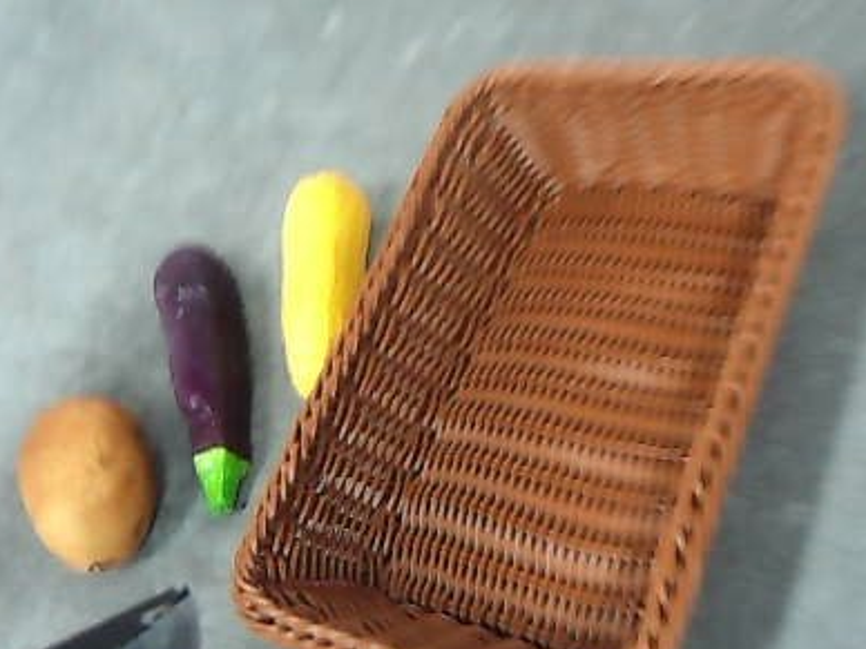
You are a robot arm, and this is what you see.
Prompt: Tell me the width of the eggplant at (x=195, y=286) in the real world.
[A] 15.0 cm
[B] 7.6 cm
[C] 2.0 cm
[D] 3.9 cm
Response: [D] 3.9 cm

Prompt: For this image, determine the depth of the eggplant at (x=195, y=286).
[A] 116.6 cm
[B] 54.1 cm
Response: [B] 54.1 cm

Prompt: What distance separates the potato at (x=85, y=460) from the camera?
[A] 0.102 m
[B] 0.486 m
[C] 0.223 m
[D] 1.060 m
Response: [B] 0.486 m

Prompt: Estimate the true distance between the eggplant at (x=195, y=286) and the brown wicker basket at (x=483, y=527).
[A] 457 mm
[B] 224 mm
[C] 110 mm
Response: [B] 224 mm

